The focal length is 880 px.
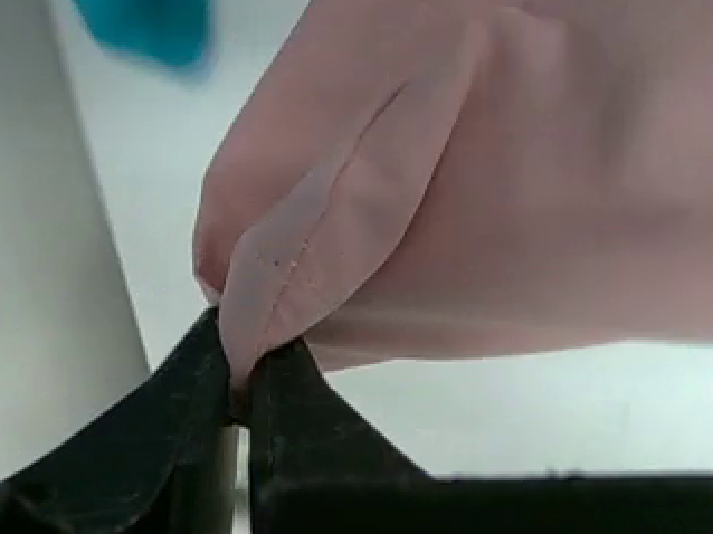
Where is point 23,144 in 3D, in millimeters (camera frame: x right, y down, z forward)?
(-125, -46, 318)

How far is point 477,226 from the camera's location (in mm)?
215

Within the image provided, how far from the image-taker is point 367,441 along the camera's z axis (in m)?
0.09

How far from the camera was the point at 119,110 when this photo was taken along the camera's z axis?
0.30 meters

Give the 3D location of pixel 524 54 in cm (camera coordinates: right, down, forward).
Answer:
(4.0, -5.1, 21.1)

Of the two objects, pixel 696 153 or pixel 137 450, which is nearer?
pixel 137 450

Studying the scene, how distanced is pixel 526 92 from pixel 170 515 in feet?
0.54

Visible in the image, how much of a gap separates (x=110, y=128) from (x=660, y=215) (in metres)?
0.19

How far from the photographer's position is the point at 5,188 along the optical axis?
0.32 m

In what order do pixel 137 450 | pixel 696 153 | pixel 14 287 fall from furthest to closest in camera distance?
pixel 14 287, pixel 696 153, pixel 137 450

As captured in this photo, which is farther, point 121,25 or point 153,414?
point 121,25

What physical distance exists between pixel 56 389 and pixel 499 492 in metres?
0.34

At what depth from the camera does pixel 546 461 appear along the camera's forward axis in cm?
27.9

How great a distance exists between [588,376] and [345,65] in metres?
0.12

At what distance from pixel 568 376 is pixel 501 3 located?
0.362 ft

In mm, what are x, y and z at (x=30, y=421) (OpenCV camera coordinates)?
(-131, 62, 343)

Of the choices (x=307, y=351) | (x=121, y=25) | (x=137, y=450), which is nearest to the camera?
(x=137, y=450)

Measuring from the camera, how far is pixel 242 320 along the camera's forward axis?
135 millimetres

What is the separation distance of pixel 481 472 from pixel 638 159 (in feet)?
0.41

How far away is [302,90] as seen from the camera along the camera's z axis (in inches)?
8.08

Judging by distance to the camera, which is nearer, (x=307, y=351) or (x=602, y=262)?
(x=307, y=351)

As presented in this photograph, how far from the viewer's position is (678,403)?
9.77 inches

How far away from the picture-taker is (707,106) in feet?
0.67
